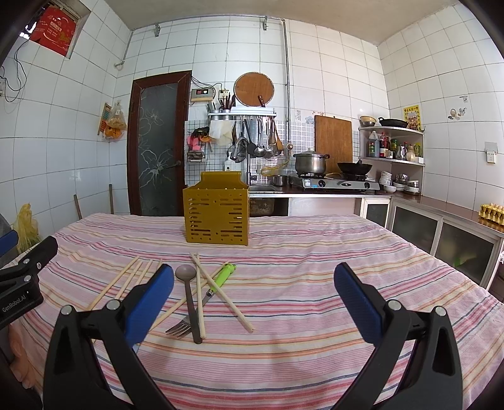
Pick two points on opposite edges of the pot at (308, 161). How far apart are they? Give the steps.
Physical size ≈ 16.9 cm
Edges: (310, 173), (311, 150)
Size in the image = sqrt((311 - 310)^2 + (173 - 150)^2) = 23 px
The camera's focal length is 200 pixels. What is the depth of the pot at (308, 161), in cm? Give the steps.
Distance = focal length * physical size / size in the image = 200 * 16.9 / 23 = 147.0 cm
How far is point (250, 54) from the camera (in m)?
1.484
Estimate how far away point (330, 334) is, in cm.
17.5
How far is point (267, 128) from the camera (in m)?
1.620
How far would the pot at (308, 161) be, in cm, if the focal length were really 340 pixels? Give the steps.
Distance = focal length * physical size / size in the image = 340 * 16.9 / 23 = 249.8 cm
